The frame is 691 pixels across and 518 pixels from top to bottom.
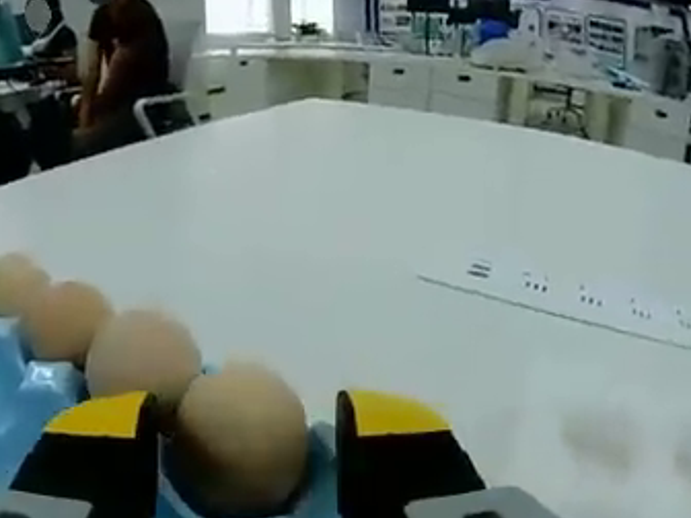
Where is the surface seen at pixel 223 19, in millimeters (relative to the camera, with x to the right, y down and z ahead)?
(-1555, -3240, 5060)

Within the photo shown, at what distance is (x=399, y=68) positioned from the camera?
7.741 feet

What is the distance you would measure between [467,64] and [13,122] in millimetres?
2367

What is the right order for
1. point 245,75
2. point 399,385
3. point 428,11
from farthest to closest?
point 428,11
point 245,75
point 399,385

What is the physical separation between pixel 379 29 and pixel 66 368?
648.2 centimetres

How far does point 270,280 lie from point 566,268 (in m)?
0.220

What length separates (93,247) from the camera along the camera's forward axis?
289 mm

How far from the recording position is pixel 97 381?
0.408ft

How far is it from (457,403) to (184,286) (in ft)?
0.572

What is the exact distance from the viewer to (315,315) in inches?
9.63

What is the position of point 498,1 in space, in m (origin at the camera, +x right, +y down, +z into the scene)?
(2.062, -2.989, 4.421)

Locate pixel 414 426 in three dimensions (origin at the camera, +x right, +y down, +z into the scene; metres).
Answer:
(0.018, 0.040, 0.098)

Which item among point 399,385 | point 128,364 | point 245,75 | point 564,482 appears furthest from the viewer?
point 245,75

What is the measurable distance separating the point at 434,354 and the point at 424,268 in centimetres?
8.8

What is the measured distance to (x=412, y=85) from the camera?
2.364 metres

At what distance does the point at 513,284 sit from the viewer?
28.3 centimetres

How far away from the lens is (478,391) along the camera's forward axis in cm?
19.7

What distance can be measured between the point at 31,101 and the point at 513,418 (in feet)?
6.765

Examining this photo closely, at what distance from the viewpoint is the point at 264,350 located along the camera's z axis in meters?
0.216

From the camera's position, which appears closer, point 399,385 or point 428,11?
point 399,385

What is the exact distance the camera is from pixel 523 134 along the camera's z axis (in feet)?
2.312

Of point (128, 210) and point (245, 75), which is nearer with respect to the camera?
point (128, 210)

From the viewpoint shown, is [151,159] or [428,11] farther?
[428,11]
